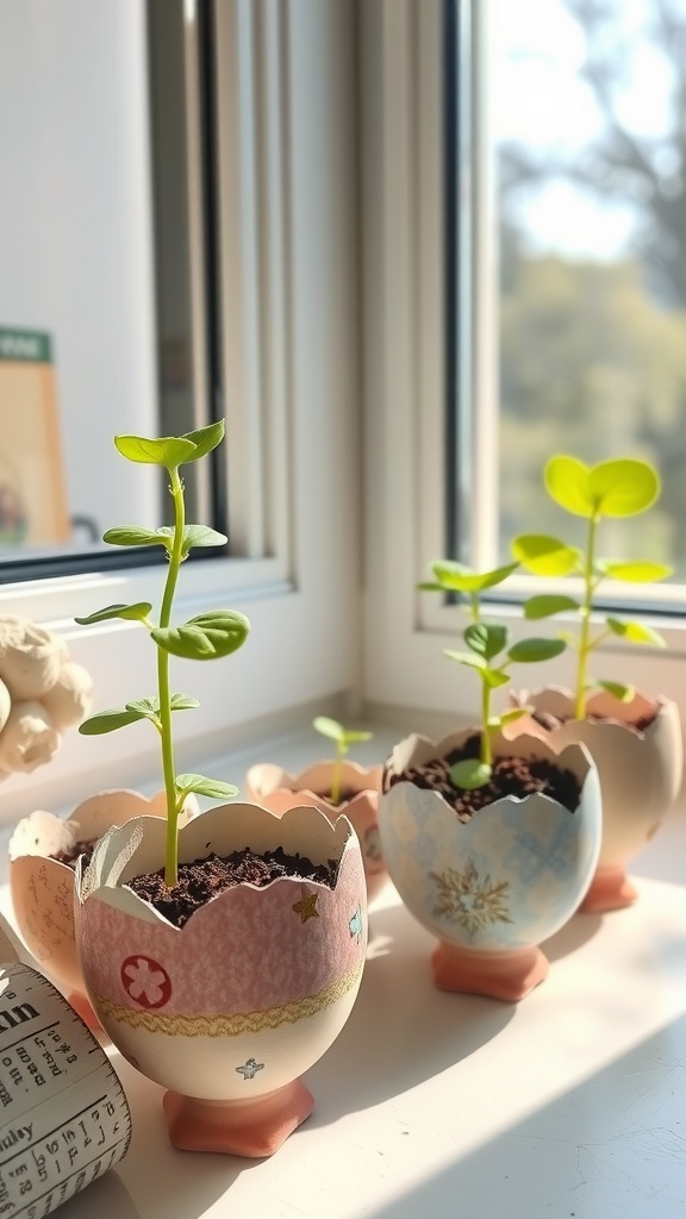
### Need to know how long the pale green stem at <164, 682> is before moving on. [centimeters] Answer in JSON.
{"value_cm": 7.1}

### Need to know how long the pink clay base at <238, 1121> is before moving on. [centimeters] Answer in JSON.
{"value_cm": 2.5}

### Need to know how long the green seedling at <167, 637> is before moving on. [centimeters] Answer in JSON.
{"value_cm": 7.4}

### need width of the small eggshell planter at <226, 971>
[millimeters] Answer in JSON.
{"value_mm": 46}

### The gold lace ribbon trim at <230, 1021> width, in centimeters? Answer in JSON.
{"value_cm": 0.3}

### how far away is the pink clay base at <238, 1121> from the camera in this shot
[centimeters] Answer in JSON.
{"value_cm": 27.9}

